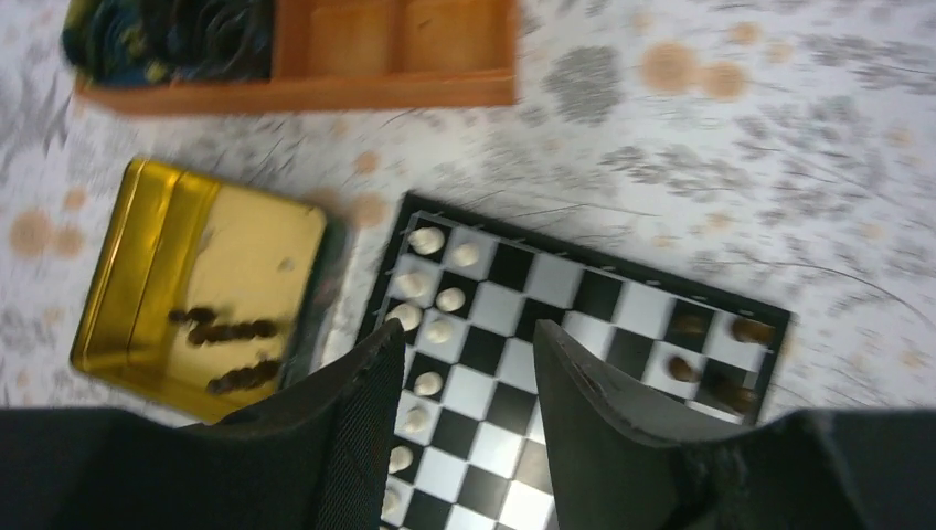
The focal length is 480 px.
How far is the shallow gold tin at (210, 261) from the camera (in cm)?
36.9
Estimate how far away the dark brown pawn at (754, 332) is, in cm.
30.1
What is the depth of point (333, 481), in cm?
7.5
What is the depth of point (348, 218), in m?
0.380
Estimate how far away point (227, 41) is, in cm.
35.9
